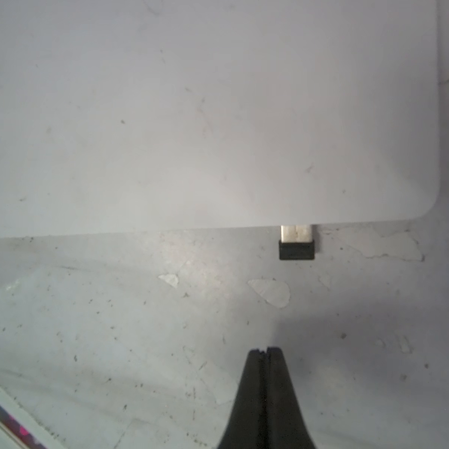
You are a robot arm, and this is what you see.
In pixel coordinates, is x of the laptop minus x of the wireless mouse receiver positive or negative? negative
If someone who confuses left with right were asked to point at the object on the left here, which would they point at, the wireless mouse receiver or the laptop? the wireless mouse receiver
If you index the photo as a matrix with rows counted from the top, does the laptop sit in a later row than the wireless mouse receiver? no
If this photo were flipped upside down, would the laptop appear below the wireless mouse receiver? yes
